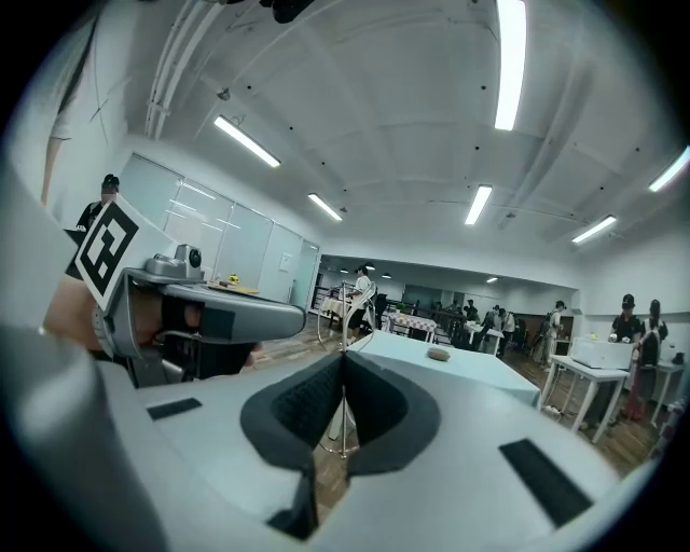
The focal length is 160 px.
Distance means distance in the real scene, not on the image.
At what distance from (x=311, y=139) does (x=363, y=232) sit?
2.96 m

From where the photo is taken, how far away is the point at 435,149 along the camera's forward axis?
213.1 centimetres

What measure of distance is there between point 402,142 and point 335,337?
3.97m

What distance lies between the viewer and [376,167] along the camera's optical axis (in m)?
3.00

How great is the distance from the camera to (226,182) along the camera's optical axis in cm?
253.9

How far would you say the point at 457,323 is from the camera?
4416 millimetres

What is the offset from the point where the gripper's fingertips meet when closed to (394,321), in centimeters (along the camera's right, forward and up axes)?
(99.5, 297.2, -90.7)

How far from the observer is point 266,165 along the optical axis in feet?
10.15

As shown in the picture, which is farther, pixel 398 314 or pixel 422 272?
pixel 422 272

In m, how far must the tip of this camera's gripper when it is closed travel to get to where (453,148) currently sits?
3.31

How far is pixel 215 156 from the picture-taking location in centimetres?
217.8

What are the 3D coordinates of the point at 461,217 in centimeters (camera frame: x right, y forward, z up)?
(311.5, 363.4, 148.8)

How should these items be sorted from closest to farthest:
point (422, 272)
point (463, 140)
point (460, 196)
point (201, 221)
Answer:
point (463, 140), point (201, 221), point (460, 196), point (422, 272)

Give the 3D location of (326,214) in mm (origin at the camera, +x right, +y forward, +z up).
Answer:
(-598, 5205, 1975)

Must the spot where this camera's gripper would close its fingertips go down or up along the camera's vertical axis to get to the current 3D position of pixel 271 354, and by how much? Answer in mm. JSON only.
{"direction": "down", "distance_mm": 1102}

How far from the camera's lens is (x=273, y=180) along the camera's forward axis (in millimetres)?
3396

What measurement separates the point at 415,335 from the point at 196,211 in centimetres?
603.5

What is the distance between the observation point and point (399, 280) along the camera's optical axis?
20.537ft

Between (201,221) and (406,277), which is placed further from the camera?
(406,277)

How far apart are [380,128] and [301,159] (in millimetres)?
1732

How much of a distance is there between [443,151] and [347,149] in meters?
1.72

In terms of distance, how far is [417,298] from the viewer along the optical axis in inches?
228.39

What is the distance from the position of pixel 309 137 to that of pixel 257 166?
1384 millimetres

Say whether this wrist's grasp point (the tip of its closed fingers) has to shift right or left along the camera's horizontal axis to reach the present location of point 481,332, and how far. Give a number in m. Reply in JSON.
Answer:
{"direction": "right", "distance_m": 2.712}

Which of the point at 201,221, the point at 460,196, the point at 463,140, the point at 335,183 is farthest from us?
the point at 335,183

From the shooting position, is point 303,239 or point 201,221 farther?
point 303,239

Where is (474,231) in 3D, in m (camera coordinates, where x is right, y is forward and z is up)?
(3.384, 3.484, 1.093)
